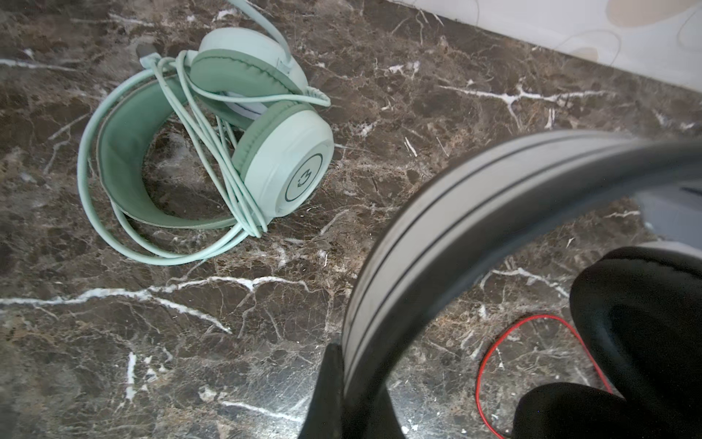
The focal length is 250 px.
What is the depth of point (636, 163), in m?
0.05
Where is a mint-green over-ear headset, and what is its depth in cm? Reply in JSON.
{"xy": [242, 77], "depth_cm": 18.9}
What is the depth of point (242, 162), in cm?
18.7
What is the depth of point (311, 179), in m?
0.25
